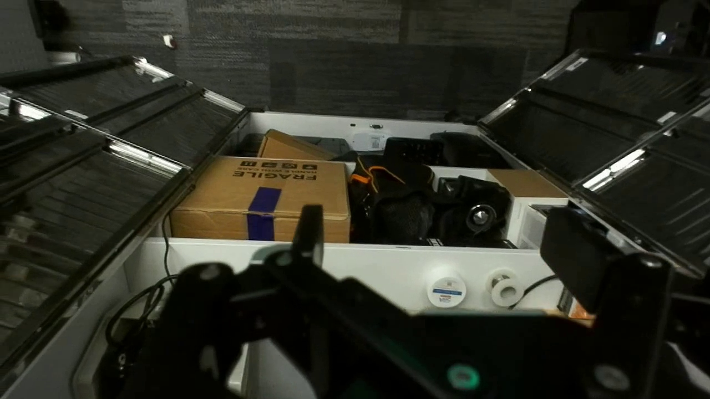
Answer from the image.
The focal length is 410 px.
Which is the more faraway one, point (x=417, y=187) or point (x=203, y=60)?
point (x=203, y=60)

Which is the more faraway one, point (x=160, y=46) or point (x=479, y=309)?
point (x=160, y=46)

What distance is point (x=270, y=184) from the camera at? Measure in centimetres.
~87.3 centimetres

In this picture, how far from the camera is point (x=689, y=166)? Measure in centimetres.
~76.0 centimetres

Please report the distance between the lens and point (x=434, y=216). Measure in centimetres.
~90.9 centimetres

